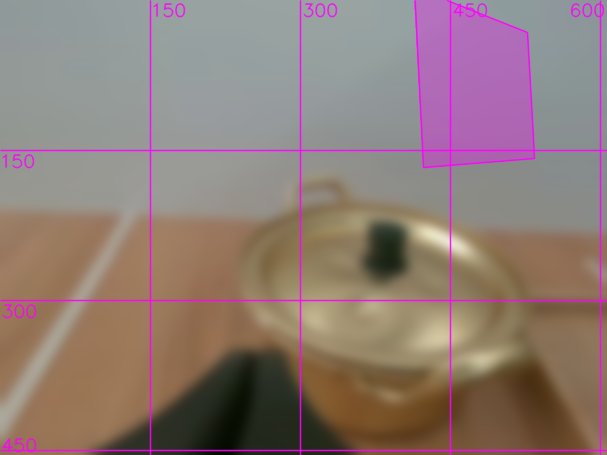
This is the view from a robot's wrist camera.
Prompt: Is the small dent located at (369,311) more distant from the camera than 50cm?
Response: No

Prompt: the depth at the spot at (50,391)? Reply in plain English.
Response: Around 28.3cm.

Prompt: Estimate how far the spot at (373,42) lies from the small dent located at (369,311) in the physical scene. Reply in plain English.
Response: roughly 26.3cm

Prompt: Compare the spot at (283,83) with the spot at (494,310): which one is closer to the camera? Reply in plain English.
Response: The spot at (494,310) is closer to the camera.

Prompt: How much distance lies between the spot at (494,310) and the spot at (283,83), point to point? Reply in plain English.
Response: Approximately 27.3cm.

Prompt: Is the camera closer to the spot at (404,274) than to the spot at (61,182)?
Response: Yes

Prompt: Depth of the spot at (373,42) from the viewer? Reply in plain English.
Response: The camera is 41.9cm from the spot at (373,42).

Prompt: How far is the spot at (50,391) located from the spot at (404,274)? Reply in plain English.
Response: Straight line: 22.1cm.

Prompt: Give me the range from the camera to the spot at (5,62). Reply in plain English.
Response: 42.2cm from the camera.

